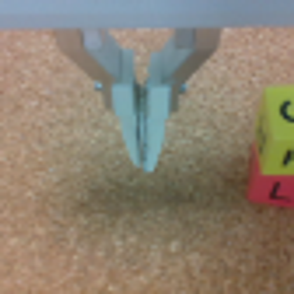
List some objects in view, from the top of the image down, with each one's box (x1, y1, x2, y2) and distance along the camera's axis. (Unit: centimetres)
1. yellow-green letter block: [256, 88, 294, 175], 17.5 cm
2. red letter block: [248, 144, 294, 206], 21.1 cm

